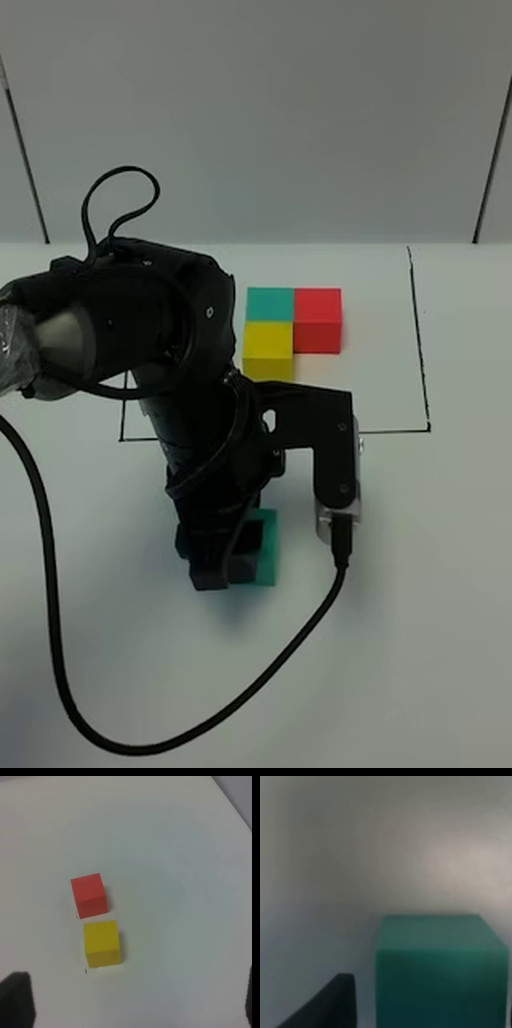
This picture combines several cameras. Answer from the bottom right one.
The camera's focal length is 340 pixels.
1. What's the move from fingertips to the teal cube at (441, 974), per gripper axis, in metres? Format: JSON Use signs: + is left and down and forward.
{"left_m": -0.001, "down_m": -0.013, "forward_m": -0.012}
